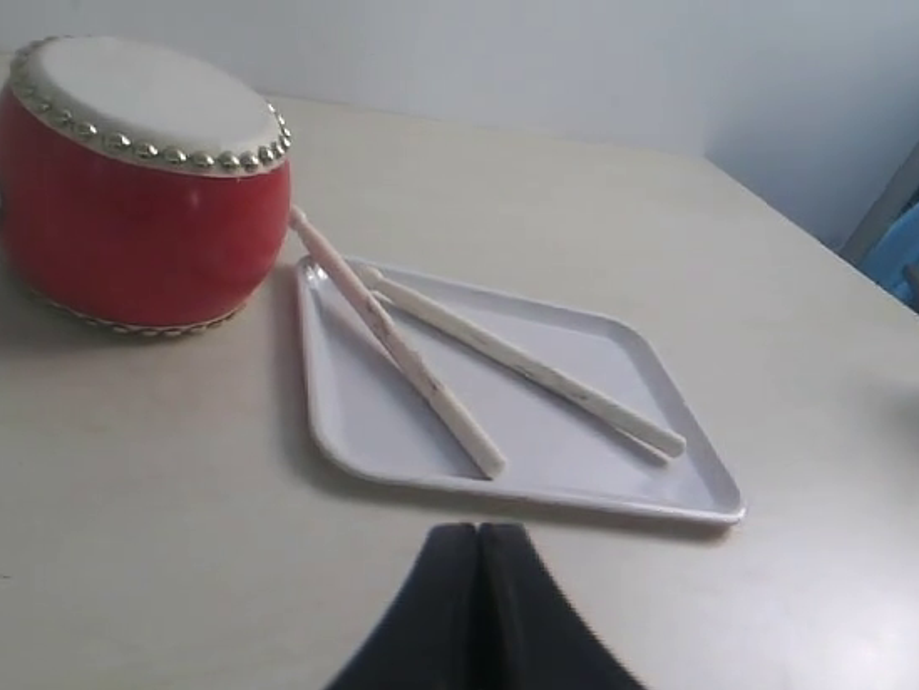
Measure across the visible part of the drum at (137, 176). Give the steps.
True span ≈ 14.4 cm
Opposite edges: (87, 320), (180, 54)
Span in the image = √((180 - 87)² + (320 - 54)²) = 282 px
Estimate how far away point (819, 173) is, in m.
1.304
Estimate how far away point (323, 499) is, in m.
0.370
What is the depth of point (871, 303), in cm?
88.6
